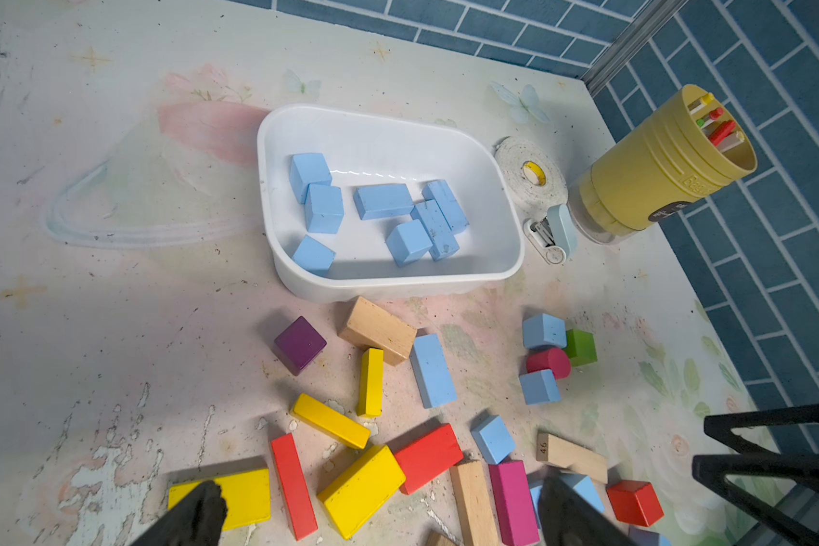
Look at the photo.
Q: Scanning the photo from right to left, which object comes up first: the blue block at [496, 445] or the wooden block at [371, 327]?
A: the blue block
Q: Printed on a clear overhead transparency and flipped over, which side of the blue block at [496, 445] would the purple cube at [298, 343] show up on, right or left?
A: right
